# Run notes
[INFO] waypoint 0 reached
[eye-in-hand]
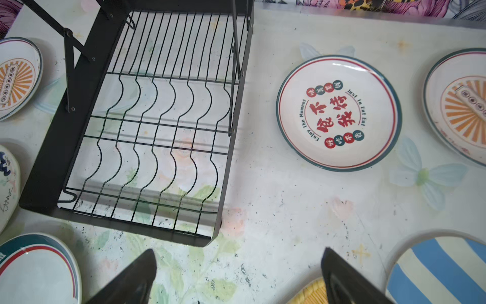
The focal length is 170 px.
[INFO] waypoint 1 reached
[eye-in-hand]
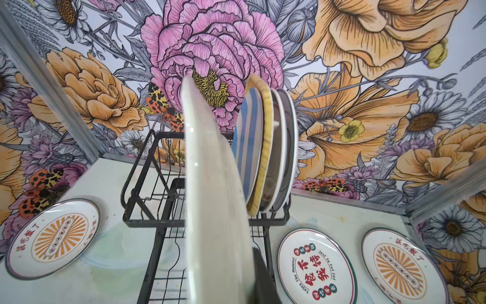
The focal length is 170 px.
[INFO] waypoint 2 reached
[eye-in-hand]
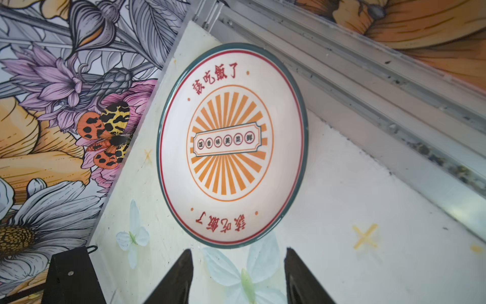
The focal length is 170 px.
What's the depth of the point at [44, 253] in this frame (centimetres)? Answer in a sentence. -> The image puts the point at [44, 253] at a depth of 40.4 centimetres.
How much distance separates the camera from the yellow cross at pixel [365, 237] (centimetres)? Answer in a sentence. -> The camera is separated from the yellow cross at pixel [365, 237] by 13.1 centimetres.
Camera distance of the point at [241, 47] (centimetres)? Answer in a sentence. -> From where the picture was taken, the point at [241, 47] is about 17.0 centimetres away.
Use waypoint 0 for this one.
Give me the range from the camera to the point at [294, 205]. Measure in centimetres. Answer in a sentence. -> The estimated depth of the point at [294, 205] from the camera is 27.9 centimetres.
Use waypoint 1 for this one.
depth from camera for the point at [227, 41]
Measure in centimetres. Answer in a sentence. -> The distance from the camera to the point at [227, 41] is 35.8 centimetres.
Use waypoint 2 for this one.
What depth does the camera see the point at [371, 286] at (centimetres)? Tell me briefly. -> The point at [371, 286] is at a depth of 12.8 centimetres.
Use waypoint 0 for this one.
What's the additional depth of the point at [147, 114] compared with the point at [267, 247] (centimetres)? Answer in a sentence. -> The point at [147, 114] is farther from the camera than the point at [267, 247] by 6.1 centimetres.
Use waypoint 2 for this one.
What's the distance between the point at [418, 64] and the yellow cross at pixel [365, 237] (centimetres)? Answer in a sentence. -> The point at [418, 64] and the yellow cross at pixel [365, 237] are 14.8 centimetres apart.
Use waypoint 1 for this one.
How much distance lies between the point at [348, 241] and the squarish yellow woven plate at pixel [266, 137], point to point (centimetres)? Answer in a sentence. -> The point at [348, 241] and the squarish yellow woven plate at pixel [266, 137] are 50.2 centimetres apart.
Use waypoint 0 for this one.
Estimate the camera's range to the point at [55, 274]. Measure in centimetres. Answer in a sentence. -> The z-distance from the camera to the point at [55, 274] is 28.9 centimetres.
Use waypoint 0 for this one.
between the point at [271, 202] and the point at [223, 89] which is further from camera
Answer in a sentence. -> Out of the point at [271, 202] and the point at [223, 89], the one further from the camera is the point at [223, 89].
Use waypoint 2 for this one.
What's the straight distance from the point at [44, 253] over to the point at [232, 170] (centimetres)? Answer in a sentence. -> As the crow flies, the point at [44, 253] to the point at [232, 170] is 53.8 centimetres.
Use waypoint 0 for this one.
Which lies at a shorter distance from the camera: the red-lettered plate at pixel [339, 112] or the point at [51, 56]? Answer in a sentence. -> Measured from the camera, the closer of the red-lettered plate at pixel [339, 112] and the point at [51, 56] is the red-lettered plate at pixel [339, 112].
